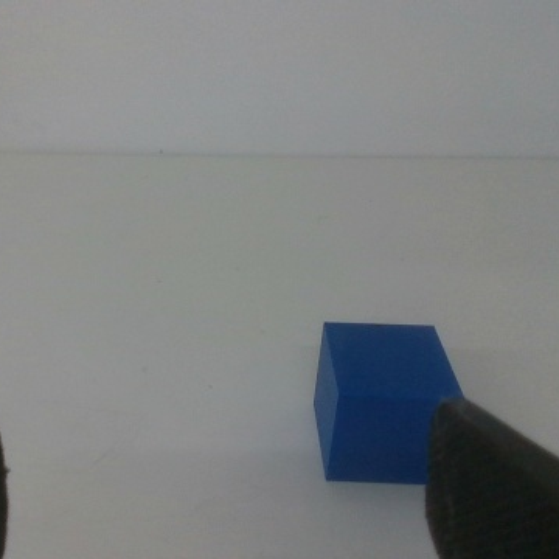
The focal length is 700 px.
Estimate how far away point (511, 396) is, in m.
0.358
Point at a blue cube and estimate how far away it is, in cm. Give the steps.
Pixel: (385, 399)
Edge pixels: (385, 481), (390, 325)
Size in pixels = sqrt((390 - 385)^2 + (481 - 325)^2) = 156 px
True size ≈ 6.8 cm
Depth = focal length * true size / size in pixels = 700 * 6.8 / 156 = 30.5 cm
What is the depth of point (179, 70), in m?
0.586
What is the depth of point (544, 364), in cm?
38.1
